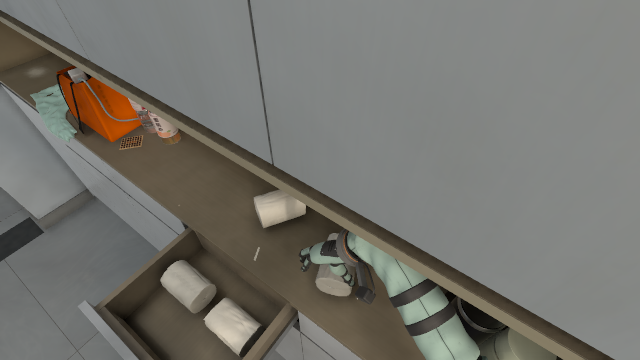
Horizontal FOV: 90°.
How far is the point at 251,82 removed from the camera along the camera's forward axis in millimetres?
303

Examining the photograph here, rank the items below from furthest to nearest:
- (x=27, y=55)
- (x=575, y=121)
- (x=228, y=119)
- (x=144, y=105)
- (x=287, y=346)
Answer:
1. (x=27, y=55)
2. (x=287, y=346)
3. (x=144, y=105)
4. (x=228, y=119)
5. (x=575, y=121)

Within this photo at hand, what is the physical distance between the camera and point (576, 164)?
0.573 feet

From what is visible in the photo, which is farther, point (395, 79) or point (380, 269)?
point (380, 269)

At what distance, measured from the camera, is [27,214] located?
6.078 feet

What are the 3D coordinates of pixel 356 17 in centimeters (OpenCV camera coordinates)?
(2.2, -10.0, 19.9)

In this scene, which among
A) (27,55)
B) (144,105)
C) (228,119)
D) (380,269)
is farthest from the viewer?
(27,55)

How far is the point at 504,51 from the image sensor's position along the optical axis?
0.162 metres

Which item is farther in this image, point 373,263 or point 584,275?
point 373,263

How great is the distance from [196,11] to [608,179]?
32.3 centimetres

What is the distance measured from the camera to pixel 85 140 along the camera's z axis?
105.8 centimetres

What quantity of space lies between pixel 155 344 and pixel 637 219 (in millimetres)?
917

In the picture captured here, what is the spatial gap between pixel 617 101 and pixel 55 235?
228.4 cm

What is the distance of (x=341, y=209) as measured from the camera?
1.191ft

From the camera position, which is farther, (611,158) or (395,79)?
(395,79)

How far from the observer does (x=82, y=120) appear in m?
1.111

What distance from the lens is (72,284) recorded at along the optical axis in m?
1.582

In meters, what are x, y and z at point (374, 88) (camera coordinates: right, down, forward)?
(0.038, -0.063, 0.223)

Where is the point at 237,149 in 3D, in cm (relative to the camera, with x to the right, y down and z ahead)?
(-10.9, -4.0, 42.6)

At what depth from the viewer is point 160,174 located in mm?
961

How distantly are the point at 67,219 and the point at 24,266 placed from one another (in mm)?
296

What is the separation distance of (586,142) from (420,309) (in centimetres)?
31.6

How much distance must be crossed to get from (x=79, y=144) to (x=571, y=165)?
4.367ft
